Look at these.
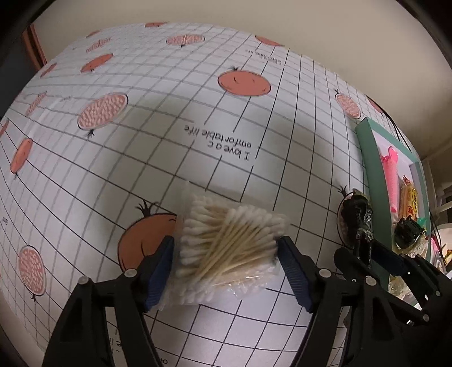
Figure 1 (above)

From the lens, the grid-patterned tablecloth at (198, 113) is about 164 millimeters away.
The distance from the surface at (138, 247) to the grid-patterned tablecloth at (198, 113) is 138 millimeters.
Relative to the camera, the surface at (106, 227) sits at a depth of 119 millimeters.
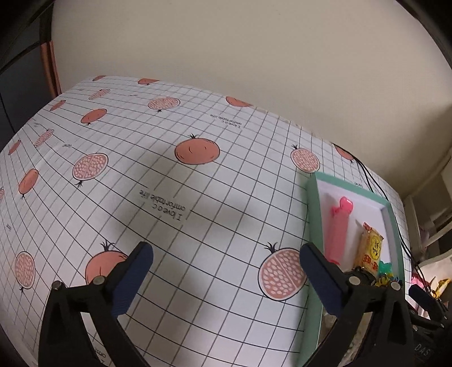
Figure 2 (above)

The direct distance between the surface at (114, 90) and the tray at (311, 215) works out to 572 millimeters.
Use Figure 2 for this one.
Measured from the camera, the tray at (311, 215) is 221 millimeters away.
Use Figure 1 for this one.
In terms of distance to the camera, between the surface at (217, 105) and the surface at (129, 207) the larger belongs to the surface at (217, 105).
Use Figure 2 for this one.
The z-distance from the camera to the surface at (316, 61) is 269 millimeters.
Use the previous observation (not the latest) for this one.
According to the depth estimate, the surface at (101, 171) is 132 millimeters from the camera.
